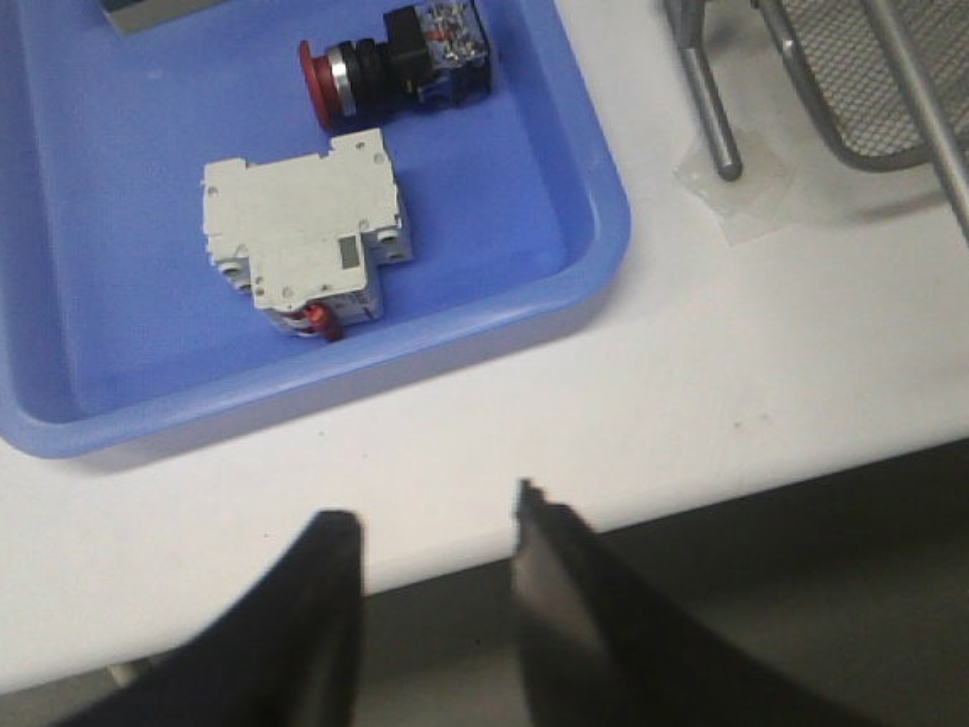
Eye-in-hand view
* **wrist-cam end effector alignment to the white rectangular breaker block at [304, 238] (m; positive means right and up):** (-0.05, 0.01)
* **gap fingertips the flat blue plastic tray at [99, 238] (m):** 0.30
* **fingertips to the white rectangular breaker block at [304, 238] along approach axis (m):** 0.21
